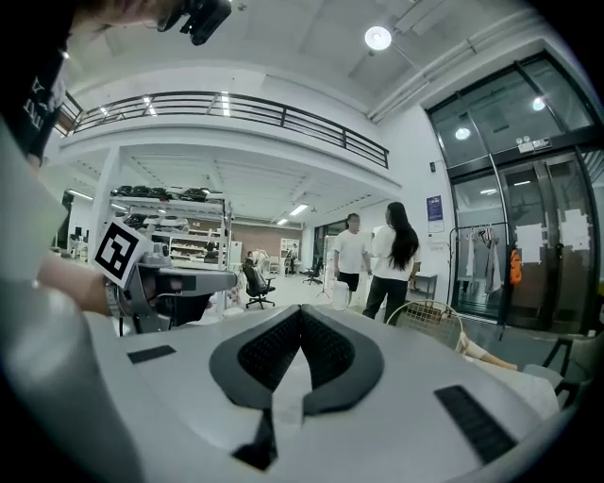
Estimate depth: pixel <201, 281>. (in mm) About 156 mm.
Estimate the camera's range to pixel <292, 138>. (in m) 1.806 m from the camera.
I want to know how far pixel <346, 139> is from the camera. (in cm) Depth: 258.9 cm.
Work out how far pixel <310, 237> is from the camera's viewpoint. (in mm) It's about 6315 mm away.
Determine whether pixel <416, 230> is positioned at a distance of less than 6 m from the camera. Yes
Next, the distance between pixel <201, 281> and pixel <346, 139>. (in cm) About 340.4 cm.
